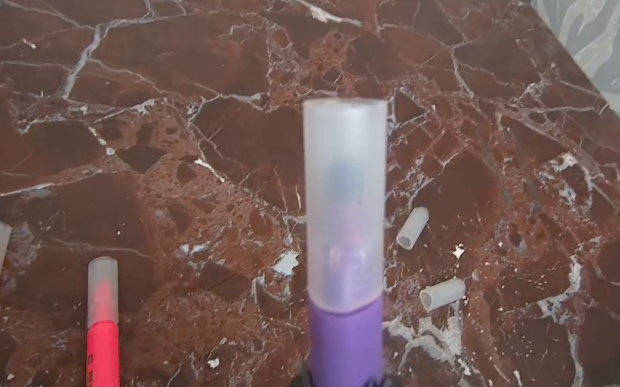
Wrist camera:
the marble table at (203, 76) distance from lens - 38.1 cm
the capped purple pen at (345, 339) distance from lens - 7.9 cm
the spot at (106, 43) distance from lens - 36.6 cm
